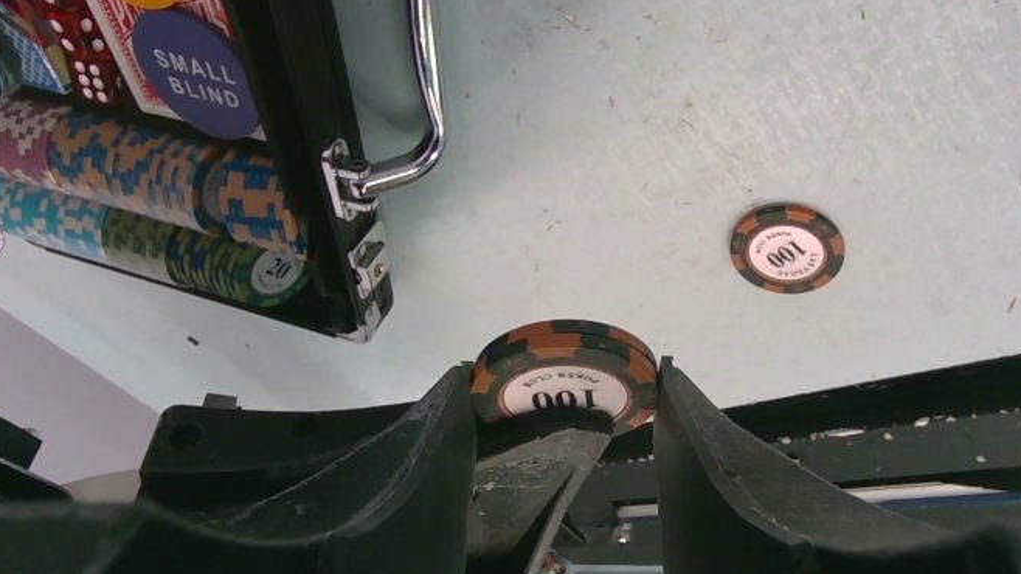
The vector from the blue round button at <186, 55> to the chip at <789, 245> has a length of 9 in.
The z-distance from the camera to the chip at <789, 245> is 9 in.
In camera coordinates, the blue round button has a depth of 9 in.
